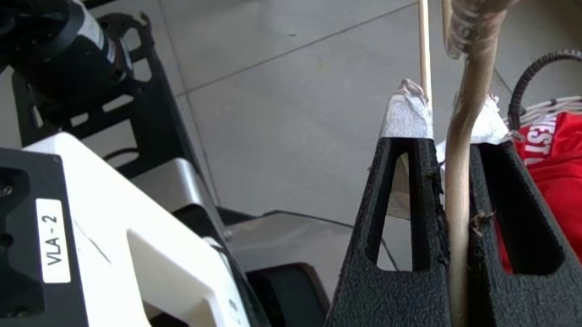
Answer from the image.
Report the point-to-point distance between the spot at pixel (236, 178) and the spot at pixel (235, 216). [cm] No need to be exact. The distance is about 30 cm.
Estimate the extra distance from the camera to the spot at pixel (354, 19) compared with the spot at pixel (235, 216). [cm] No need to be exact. Something like 41 cm.
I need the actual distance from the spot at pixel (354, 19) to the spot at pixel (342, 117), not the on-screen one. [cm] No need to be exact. Close to 25 cm.
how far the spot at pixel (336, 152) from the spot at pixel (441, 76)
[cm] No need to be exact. approx 28 cm
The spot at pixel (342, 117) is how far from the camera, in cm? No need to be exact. Around 108 cm.
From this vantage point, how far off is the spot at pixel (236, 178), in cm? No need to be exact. Its depth is about 108 cm.
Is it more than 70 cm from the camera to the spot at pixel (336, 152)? Yes.
